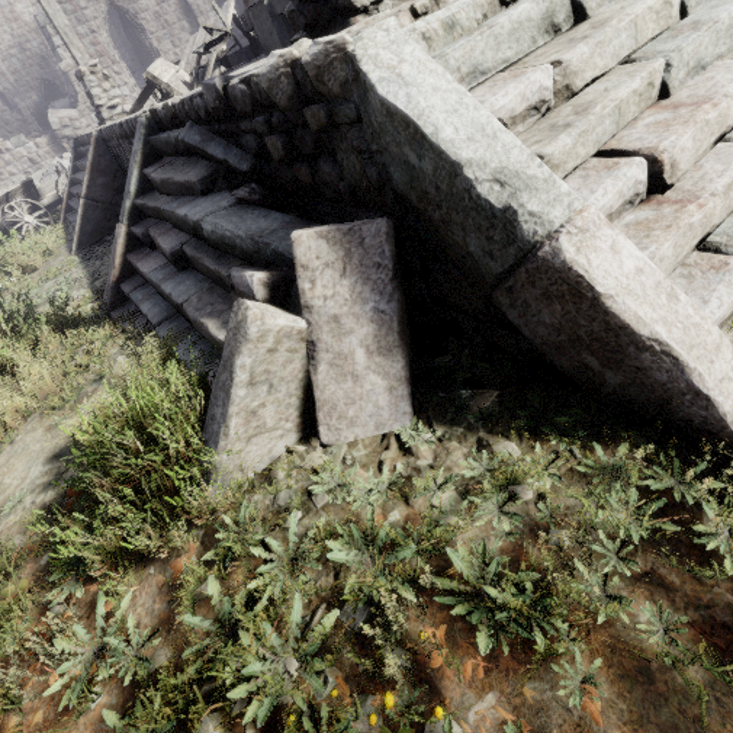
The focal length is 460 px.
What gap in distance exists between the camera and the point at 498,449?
213 cm

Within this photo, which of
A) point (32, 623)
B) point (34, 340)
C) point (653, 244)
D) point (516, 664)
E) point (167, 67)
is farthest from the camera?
point (167, 67)

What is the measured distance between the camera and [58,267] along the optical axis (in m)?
7.24

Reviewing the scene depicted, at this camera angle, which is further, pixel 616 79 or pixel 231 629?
pixel 616 79

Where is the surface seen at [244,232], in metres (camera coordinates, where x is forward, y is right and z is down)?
(2.87, -0.79, -0.86)

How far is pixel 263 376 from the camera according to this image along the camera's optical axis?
7.63ft

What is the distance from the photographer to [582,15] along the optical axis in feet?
8.17

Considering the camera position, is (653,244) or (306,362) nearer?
(653,244)

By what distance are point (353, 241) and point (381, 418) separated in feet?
2.98

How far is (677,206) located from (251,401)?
2183mm

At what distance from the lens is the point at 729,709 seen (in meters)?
1.39

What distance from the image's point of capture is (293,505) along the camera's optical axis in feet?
7.49

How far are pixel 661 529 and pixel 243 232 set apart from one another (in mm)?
2563

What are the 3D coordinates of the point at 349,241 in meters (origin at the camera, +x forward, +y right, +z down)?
(2.26, -0.09, -0.62)

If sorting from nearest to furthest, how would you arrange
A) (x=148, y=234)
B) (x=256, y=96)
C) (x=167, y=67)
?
(x=256, y=96) < (x=148, y=234) < (x=167, y=67)

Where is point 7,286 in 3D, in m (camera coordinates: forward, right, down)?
(7.89, -6.51, -1.46)

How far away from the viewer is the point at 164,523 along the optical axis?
2349 mm

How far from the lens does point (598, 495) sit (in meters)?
1.70

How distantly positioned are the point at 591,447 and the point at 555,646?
31.2 inches

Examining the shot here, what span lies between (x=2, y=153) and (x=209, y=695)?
1076 inches

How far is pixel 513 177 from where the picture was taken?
1870 mm

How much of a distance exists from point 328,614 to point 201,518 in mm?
888

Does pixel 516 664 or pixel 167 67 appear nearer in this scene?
pixel 516 664
